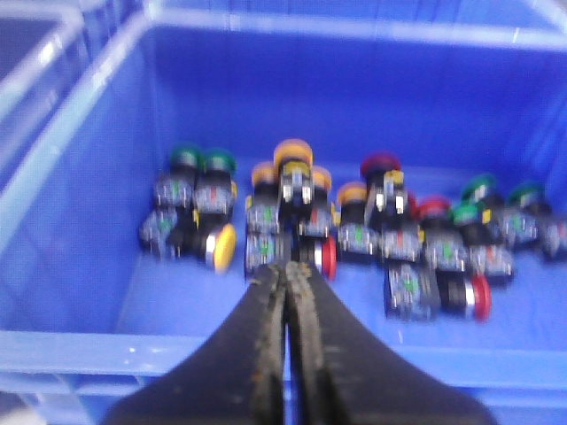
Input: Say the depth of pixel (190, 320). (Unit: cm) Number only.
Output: 35.0
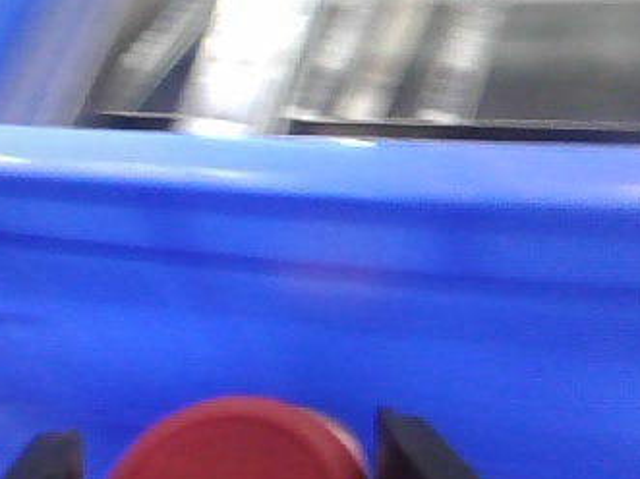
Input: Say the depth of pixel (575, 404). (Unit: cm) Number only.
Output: 26.7
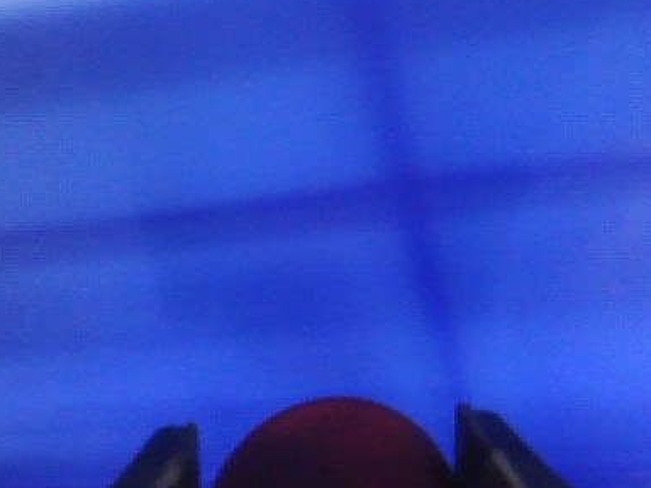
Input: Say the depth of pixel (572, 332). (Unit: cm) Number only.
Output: 12.5
